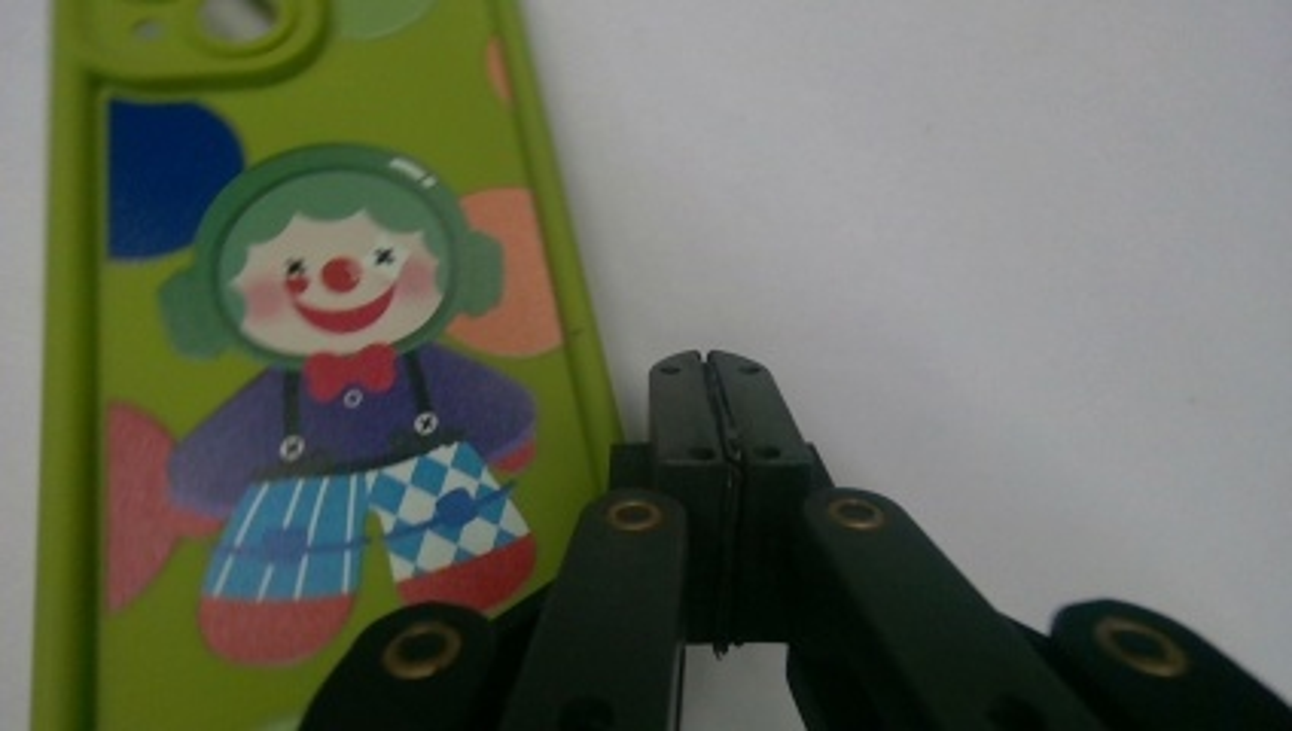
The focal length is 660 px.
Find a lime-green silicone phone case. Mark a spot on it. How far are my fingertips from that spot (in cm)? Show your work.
Where the fingertips would meet: at (697, 403), depth ≈ 11.2 cm
Lime-green silicone phone case: at (333, 424), depth ≈ 8.8 cm
Forward = object depth − fingertip depth = 8.8 − 11.2 = -2.4 cm
Right of the fingertips ≈ -5.0 cm
Down from the fingertips ≈ 0.1 cm
Straight-line distance = √(forward² + right² + down²) = √((-2.4)² + (-5.0)² + 0.1²) = 5.5 cm
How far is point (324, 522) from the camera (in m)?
0.08
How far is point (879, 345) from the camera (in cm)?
12.9
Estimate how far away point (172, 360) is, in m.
0.09
